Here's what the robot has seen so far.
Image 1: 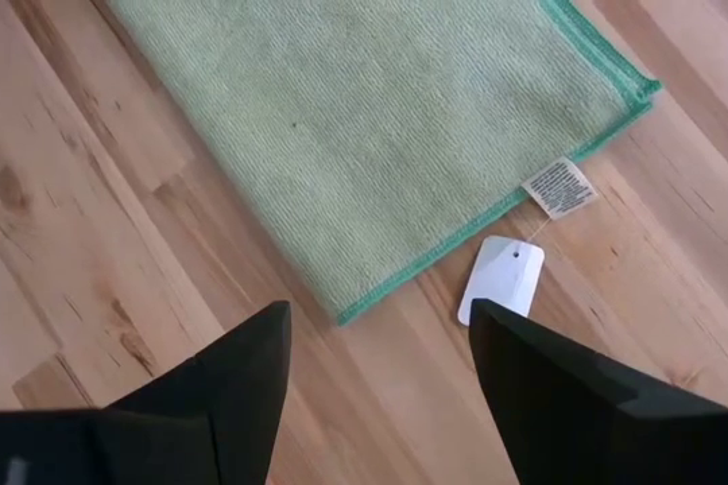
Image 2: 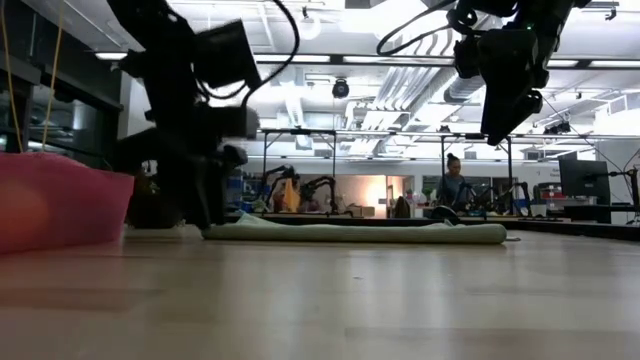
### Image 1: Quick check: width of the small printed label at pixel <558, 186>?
2.9 centimeters

